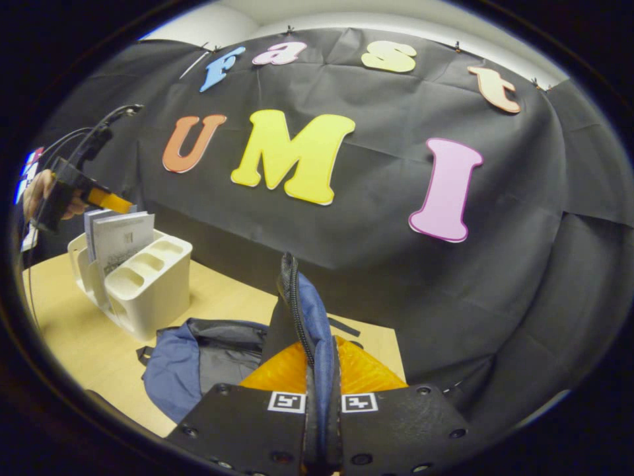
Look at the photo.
<question>Need to know the nearer one: the schoolbag at (200, 359) or the spot at (313, 118).</question>
<answer>schoolbag at (200, 359)</answer>
<question>Need to know the nearer one: the spot at (471, 379) or the spot at (222, 110).</question>
<answer>spot at (471, 379)</answer>
<question>Need to know the nearer one: the spot at (218, 393) or the spot at (206, 137).</question>
<answer>spot at (218, 393)</answer>
<question>Need to know the nearer one: the spot at (308, 339) or the spot at (379, 108).</question>
<answer>spot at (308, 339)</answer>
<question>dist the schoolbag at (200, 359) to the spot at (206, 137), in cm? Just the number.</question>
<answer>83.2</answer>
<question>Determine the distance from the spot at (218, 393) to the spot at (308, 339). [cm] Just the number.</question>
<answer>6.7</answer>
